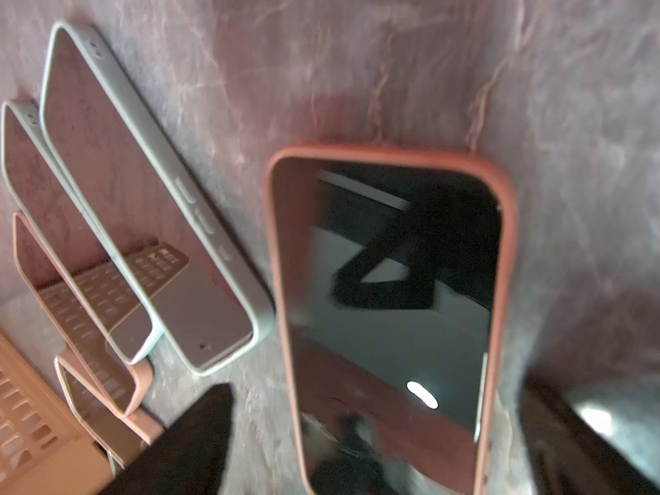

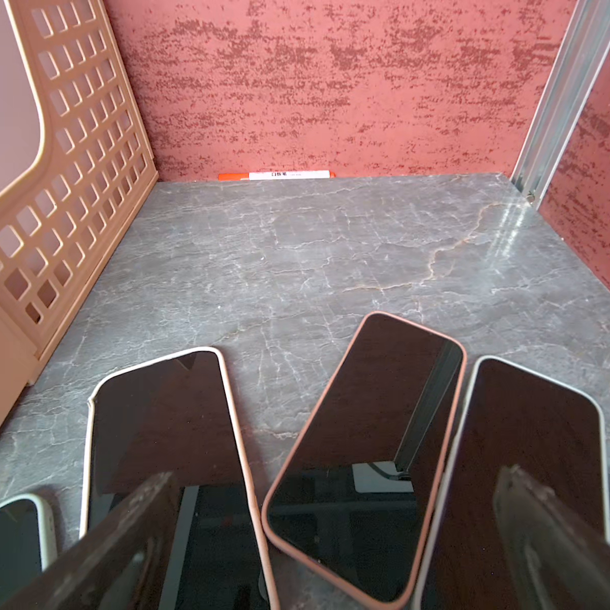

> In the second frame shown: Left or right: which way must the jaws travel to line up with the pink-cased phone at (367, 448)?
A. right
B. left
A.
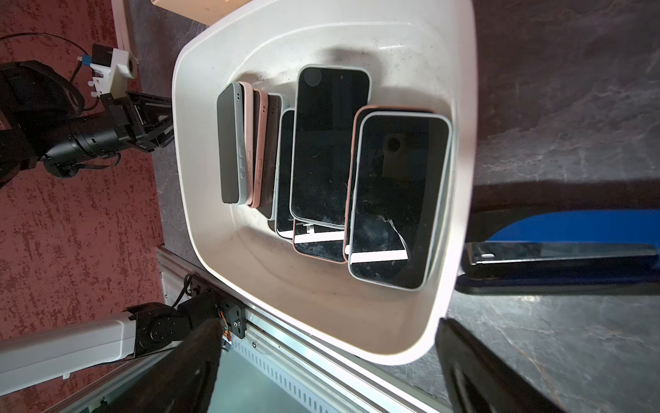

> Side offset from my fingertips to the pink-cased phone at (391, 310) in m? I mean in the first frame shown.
right 0.005 metres
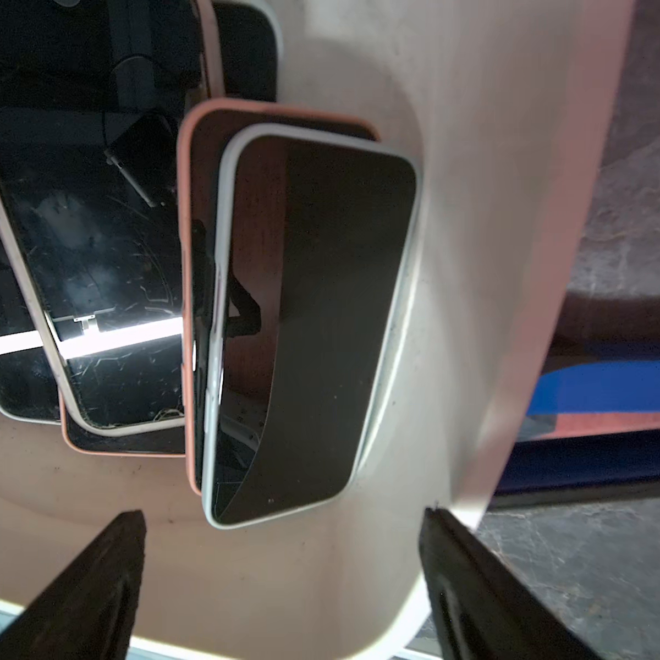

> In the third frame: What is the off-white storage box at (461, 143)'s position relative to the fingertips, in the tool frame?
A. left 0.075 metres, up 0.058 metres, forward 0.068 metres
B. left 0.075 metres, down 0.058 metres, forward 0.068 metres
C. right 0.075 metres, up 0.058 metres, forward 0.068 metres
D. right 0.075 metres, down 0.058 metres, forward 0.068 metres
C.
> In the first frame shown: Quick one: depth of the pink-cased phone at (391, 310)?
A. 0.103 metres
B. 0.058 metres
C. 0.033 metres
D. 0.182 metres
A.
